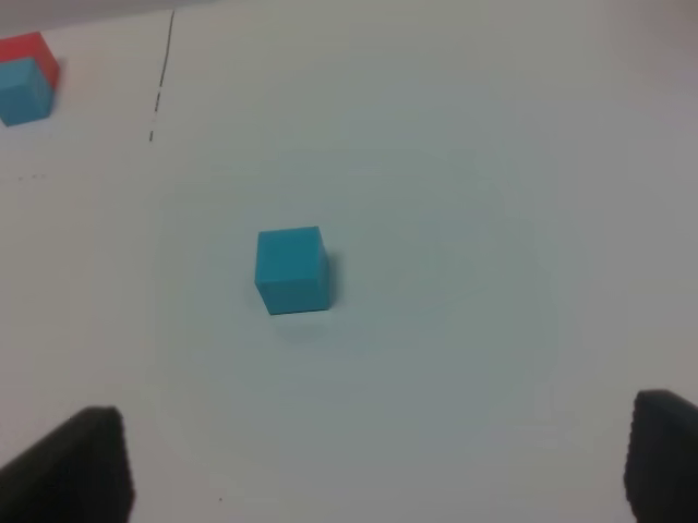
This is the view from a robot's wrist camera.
From the camera's point of view, which is nearer: the surface at column 578, row 185 or the surface at column 636, row 308? Answer in a sentence.
The surface at column 636, row 308 is in front.
what depth is the surface at column 288, row 146 at
Tell me briefly.
53.4 cm.
Please report the distance between the lens and the surface at column 441, row 77. Tell me briefly.
Around 55.9 cm.
In this image, is the surface at column 357, row 280 over 20 cm away from the camera?
Yes
How far from the camera would you say the surface at column 383, row 311 is? Answer in a sentence.
The depth is 42.2 cm.
Distance of the surface at column 173, row 471 from the lens? Tell me briefly.
Approximately 37.5 cm.
I want to know how far the surface at column 357, row 280 is from the surface at column 173, row 471. Tell me briefly.
Estimated: 16.3 cm.
What is the true 3D distance from the surface at column 441, row 77 to the surface at column 383, row 311? Tell me briefly.
Best guess: 23.9 cm.
